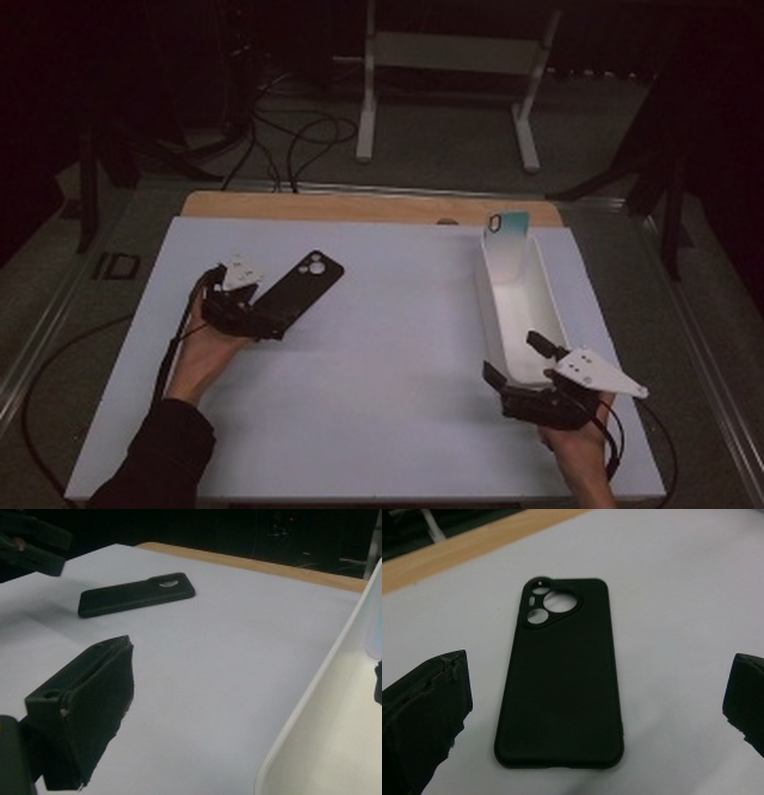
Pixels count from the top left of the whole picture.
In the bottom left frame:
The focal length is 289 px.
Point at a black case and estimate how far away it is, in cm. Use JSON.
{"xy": [137, 595], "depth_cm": 41.8}
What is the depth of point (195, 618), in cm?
37.8
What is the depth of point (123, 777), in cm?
20.2
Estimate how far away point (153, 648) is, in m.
0.33
